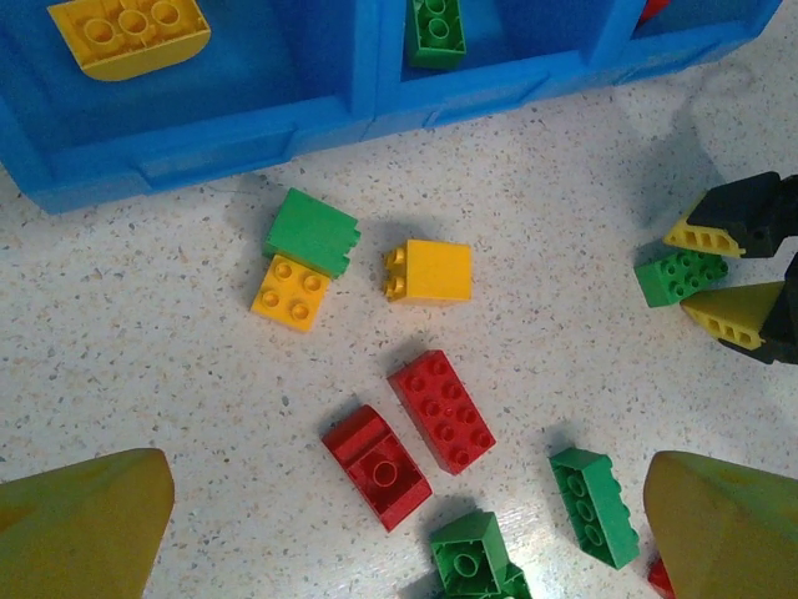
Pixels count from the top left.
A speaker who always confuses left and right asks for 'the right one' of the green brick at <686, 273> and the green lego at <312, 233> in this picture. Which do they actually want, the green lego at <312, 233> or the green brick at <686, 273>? the green lego
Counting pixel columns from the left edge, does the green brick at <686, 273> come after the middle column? yes
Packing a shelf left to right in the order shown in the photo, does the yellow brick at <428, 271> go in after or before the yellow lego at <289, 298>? after
